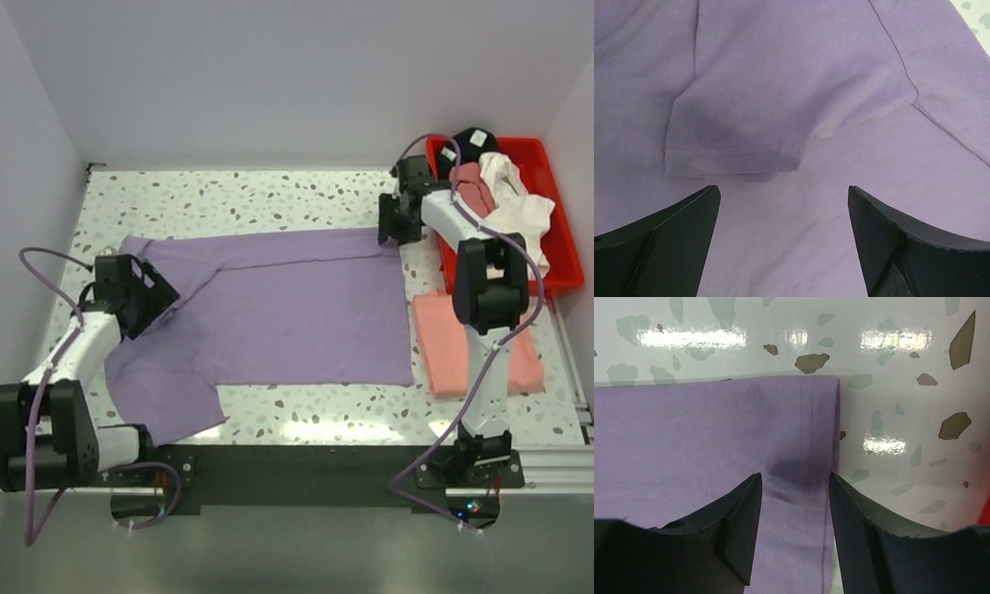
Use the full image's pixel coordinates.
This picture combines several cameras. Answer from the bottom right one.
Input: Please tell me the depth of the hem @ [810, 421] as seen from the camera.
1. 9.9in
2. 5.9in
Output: 2
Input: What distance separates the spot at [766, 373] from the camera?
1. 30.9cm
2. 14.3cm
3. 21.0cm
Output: 2
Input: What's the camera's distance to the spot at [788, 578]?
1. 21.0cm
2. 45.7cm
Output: 1
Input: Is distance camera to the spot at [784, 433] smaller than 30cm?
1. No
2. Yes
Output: 2
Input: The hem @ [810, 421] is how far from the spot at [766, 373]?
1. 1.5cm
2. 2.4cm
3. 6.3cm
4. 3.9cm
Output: 4
